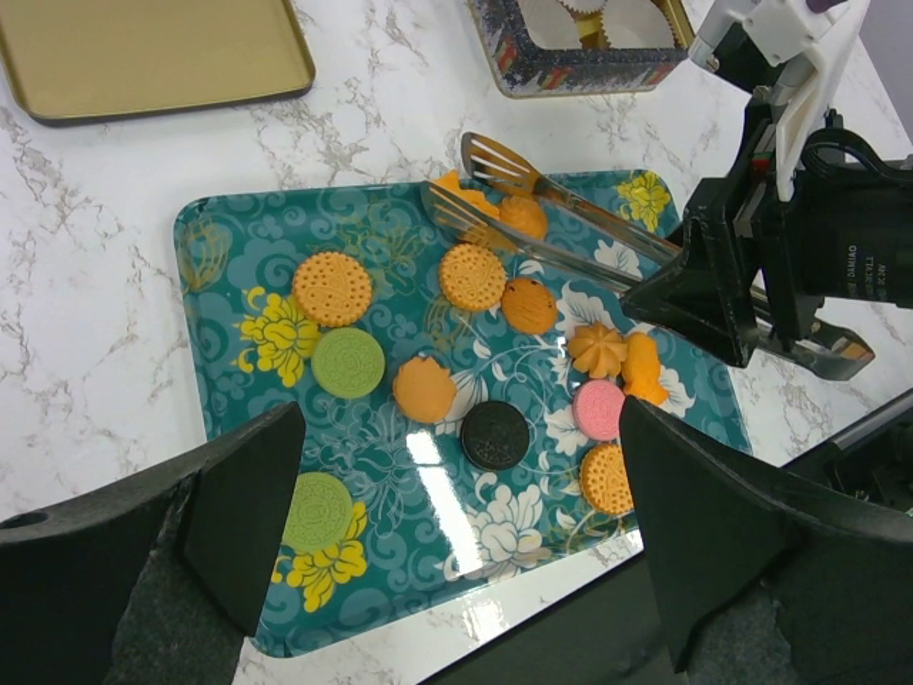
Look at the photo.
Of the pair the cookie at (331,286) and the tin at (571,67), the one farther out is the tin.
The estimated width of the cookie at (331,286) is 47 mm.
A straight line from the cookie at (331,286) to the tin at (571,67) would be 257 mm long.
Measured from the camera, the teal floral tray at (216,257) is 337 mm away.
